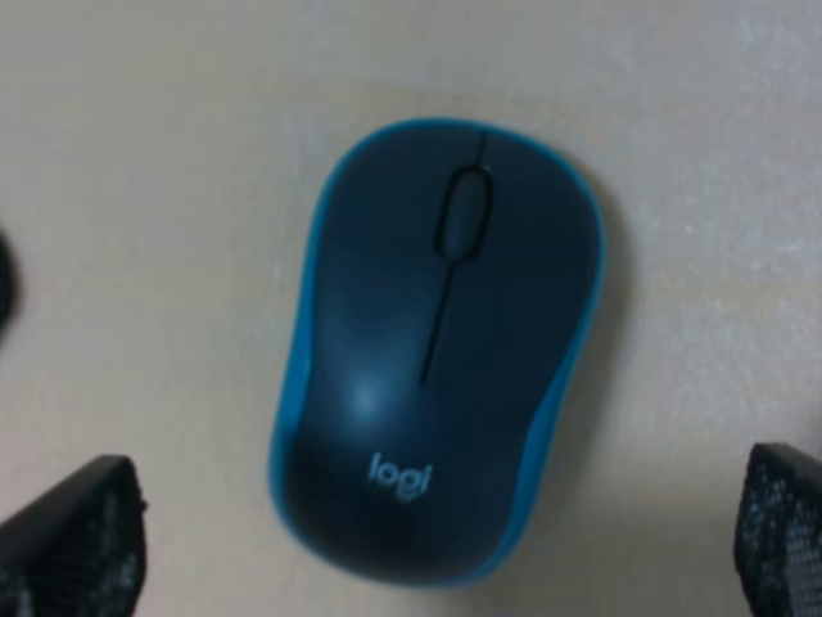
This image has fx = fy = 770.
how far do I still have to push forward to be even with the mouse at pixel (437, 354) Close to 35 mm.
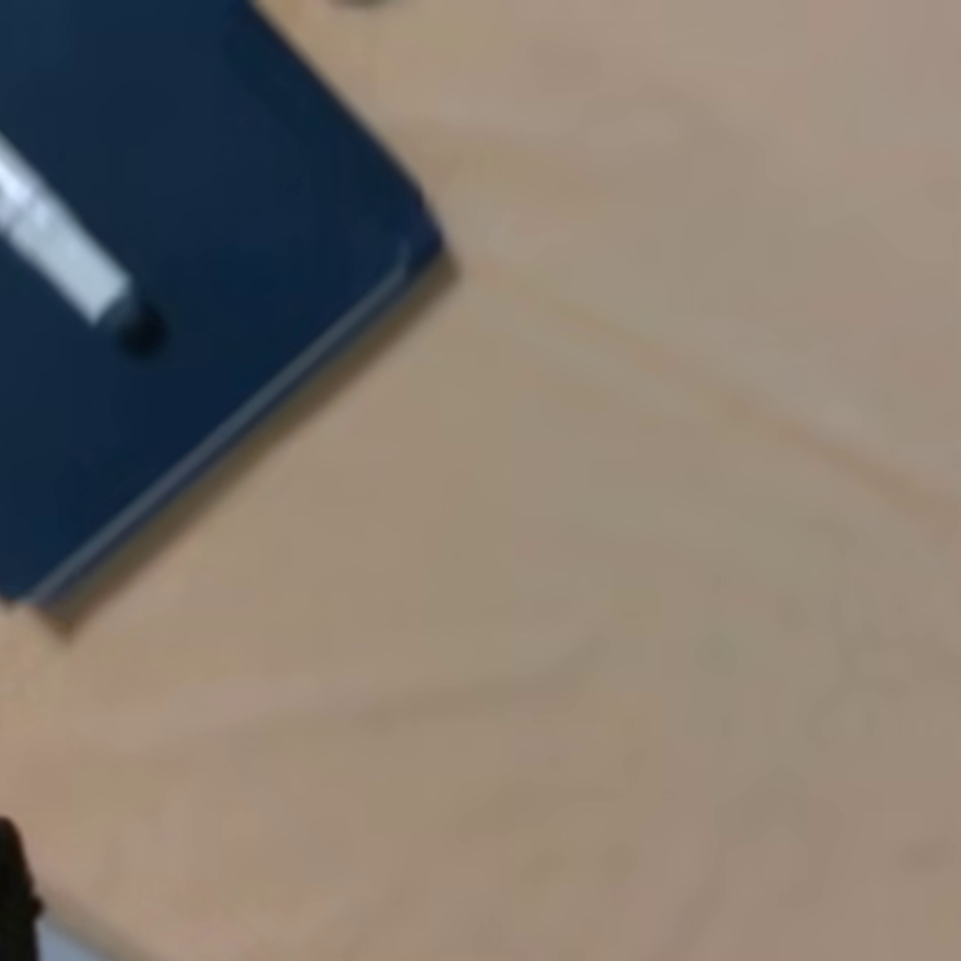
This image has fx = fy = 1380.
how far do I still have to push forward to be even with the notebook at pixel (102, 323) Close to 267 mm.
